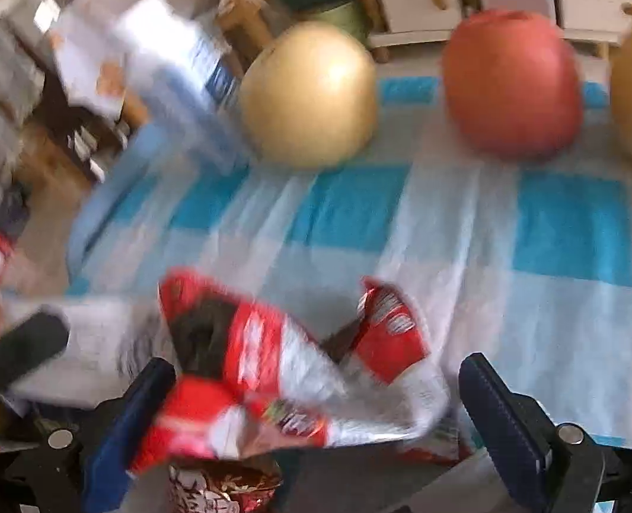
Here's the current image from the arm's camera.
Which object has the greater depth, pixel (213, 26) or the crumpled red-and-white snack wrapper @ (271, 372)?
pixel (213, 26)
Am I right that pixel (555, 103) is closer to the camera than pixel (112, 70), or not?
yes
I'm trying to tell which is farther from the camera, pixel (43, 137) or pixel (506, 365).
pixel (43, 137)
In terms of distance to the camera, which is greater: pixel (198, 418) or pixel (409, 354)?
pixel (409, 354)
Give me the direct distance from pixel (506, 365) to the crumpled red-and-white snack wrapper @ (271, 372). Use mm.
81 millimeters
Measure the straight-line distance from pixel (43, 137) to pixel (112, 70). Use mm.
563 millimeters
